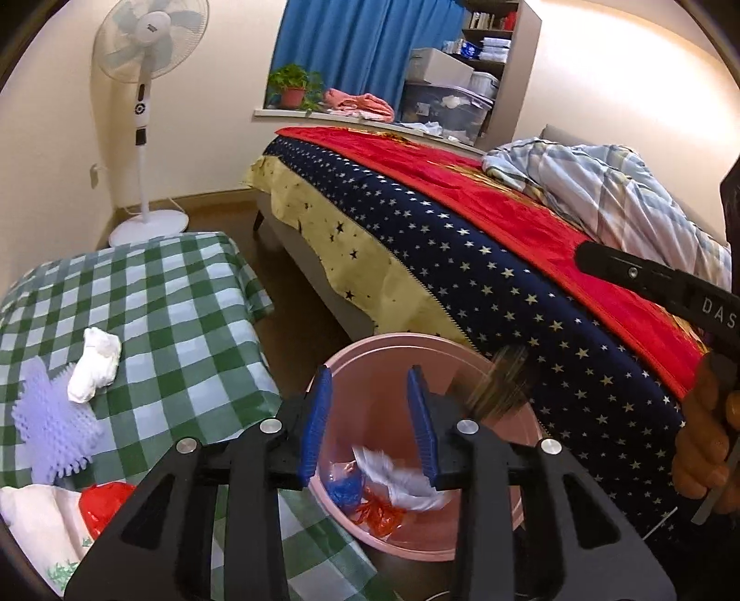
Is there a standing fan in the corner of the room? Yes, a white standing fan is positioned in the corner of the room.
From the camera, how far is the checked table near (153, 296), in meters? 0.269
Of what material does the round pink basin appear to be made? The round pink basin appears to be made of plastic.
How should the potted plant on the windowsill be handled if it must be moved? It should be held by its pot and kept upright so that the leaves are not damaged and the soil does not spill.
